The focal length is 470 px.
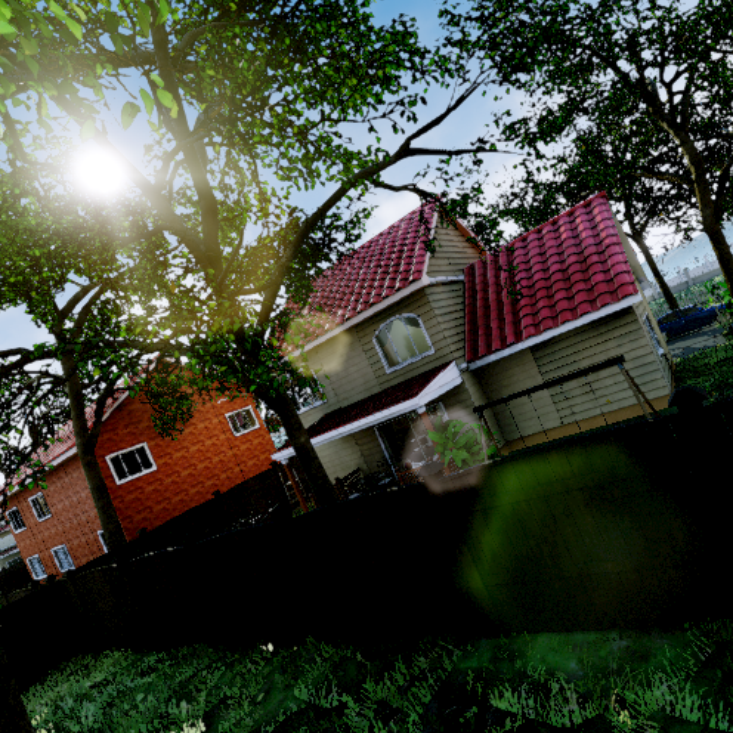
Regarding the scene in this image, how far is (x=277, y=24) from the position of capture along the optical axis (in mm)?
8535

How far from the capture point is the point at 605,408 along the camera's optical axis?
45.7ft

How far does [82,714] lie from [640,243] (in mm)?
36311

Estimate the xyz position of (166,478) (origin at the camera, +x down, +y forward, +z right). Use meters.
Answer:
(5.54, 23.20, -9.83)

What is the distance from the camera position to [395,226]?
1909 centimetres

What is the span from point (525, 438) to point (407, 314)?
5640 mm

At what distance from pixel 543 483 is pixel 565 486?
25 cm

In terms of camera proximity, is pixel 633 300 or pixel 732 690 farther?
pixel 633 300

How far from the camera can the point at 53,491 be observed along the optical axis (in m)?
23.9

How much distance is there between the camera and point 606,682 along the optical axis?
472 cm

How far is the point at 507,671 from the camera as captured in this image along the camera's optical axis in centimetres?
533

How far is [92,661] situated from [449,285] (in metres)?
15.6

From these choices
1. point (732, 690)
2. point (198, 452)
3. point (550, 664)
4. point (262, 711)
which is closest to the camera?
point (732, 690)

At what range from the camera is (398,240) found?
1770 centimetres

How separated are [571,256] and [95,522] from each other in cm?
2321

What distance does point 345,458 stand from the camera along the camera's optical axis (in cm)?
1823

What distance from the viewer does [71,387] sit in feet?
61.1

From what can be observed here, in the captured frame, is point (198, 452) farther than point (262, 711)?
Yes

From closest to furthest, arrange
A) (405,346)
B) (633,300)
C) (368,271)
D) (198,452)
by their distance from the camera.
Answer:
(633,300) < (368,271) < (405,346) < (198,452)

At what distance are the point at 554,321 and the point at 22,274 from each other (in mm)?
16155

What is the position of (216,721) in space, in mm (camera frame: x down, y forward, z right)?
(5674, 7289, -2381)

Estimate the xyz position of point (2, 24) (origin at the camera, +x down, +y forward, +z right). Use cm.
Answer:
(-263, 383, -280)

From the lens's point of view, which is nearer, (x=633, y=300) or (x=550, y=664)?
(x=550, y=664)
